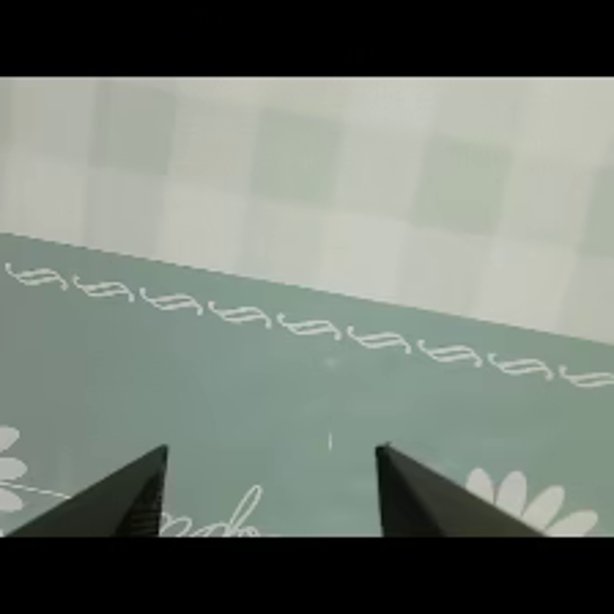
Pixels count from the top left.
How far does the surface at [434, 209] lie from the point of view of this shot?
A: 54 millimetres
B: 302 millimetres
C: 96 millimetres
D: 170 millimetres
B
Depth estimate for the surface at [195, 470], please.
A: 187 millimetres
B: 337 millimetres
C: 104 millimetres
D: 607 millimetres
B
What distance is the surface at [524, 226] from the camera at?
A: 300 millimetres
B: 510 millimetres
A
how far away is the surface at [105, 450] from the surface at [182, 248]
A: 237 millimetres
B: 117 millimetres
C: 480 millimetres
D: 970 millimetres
B
